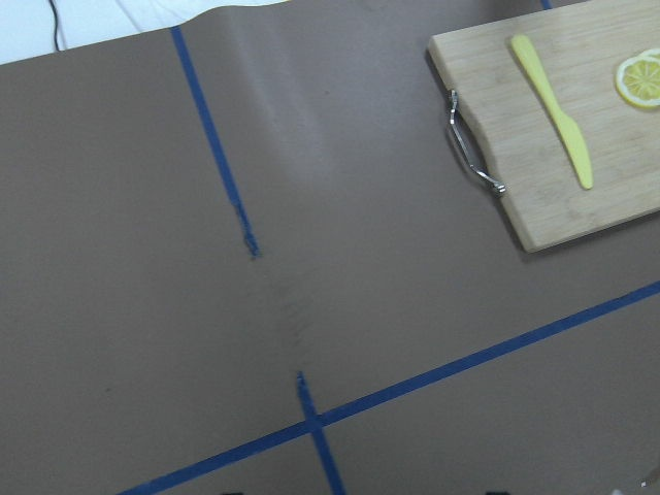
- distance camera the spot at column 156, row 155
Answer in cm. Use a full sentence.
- Measured from the camera, the spot at column 156, row 155 is 44.1 cm away.
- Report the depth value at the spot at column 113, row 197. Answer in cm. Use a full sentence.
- In camera coordinates, the spot at column 113, row 197 has a depth of 42.6 cm.
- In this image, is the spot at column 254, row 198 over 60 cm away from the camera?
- No.
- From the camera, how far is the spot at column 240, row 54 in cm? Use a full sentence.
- In this image, the depth of the spot at column 240, row 54 is roughly 48.0 cm.
